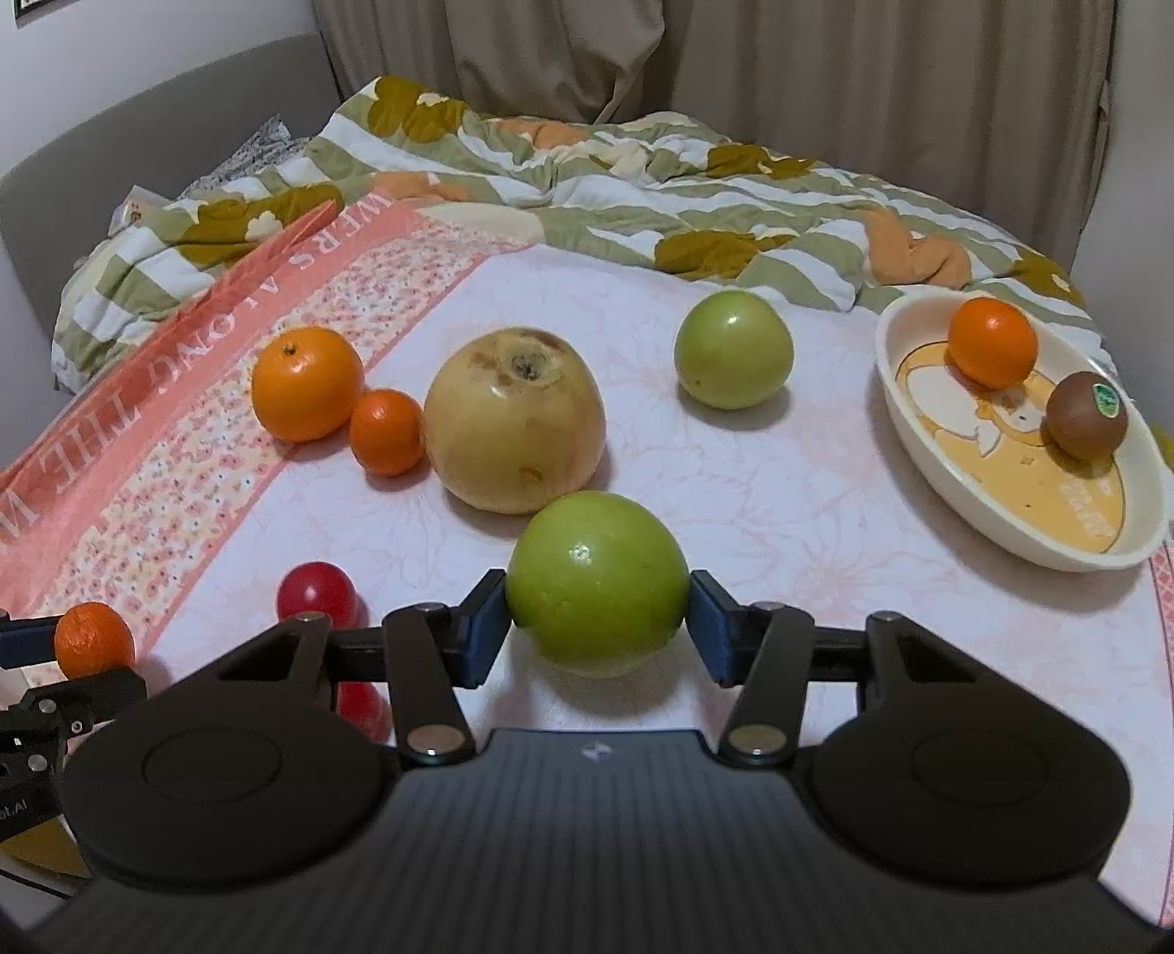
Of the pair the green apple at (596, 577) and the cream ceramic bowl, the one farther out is the cream ceramic bowl.
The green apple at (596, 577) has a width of 42 mm.
